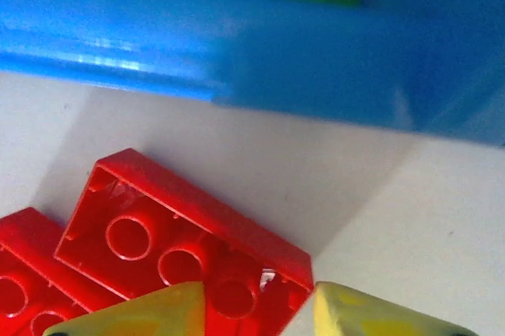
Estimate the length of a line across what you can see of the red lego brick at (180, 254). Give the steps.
Real span ≈ 6.4 cm
Edges: (81, 196), (290, 318)
Span in the image = √((290 - 81)² + (318 - 196)²) = 242 px
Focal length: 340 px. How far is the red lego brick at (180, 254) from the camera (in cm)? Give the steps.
Depth = focal length × real span / span in the image = 340 × 6.4 / 242 = 9.0 cm
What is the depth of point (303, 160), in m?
0.105
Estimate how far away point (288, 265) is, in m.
0.092
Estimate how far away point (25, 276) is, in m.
0.095
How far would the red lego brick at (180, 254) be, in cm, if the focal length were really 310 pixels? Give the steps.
Depth = focal length × real span / span in the image = 310 × 6.4 / 242 = 8.2 cm
